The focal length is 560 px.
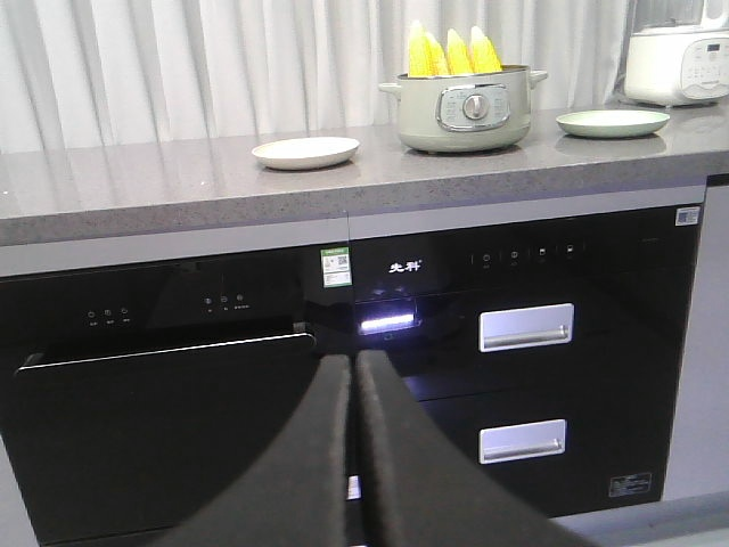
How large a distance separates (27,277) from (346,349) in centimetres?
49.5

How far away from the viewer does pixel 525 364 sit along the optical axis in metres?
1.004

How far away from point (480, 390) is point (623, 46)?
0.982m

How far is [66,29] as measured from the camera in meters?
1.310

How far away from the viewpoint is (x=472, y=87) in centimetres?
92.6

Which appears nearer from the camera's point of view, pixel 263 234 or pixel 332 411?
pixel 332 411

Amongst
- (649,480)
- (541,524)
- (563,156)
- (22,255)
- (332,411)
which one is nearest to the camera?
(541,524)

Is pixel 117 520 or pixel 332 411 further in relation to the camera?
pixel 117 520

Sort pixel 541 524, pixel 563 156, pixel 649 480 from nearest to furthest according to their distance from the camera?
pixel 541 524 < pixel 563 156 < pixel 649 480

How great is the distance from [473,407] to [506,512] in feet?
3.314

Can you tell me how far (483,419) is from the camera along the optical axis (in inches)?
40.82

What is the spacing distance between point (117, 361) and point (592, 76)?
1297 millimetres

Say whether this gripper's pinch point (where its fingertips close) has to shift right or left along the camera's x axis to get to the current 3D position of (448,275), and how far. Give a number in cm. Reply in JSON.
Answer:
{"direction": "right", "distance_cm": 15.7}

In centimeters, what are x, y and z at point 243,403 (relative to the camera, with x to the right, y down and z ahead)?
(-18.1, 25.6, 95.9)

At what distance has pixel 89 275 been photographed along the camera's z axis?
0.855 metres

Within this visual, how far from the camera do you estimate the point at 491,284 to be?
3.091 ft

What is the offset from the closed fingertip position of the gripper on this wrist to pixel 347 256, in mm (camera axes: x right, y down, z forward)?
(-5, -21, 776)

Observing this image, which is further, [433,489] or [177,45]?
[177,45]

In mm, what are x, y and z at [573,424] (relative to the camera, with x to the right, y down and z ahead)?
(411, 321, 1064)

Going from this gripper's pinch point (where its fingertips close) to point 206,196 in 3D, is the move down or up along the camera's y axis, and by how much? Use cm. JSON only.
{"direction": "up", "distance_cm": 11.1}

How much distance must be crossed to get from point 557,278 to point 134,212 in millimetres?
674

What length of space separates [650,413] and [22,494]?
1.120 metres

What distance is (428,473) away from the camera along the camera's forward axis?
75mm

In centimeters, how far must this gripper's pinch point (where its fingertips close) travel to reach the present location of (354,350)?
84.5

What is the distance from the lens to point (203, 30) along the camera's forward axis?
1.331 meters

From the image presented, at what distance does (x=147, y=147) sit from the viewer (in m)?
1.326

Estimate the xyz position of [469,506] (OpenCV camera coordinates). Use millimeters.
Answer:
(14, 30, 67)
